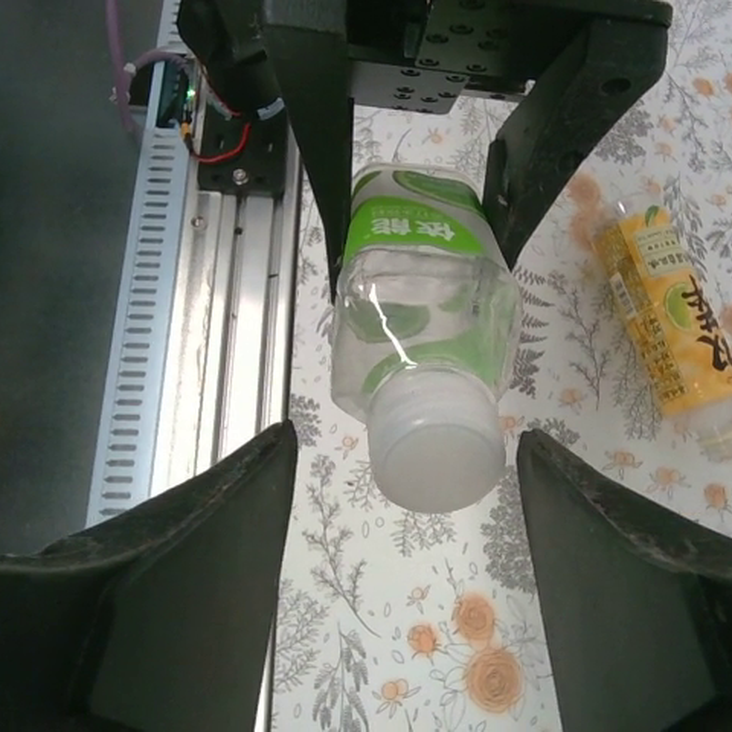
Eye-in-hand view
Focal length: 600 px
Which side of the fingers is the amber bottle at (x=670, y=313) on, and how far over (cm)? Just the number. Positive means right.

19.1

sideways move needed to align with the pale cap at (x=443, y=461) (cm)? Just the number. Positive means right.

0.9

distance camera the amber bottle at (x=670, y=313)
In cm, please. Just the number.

44.3

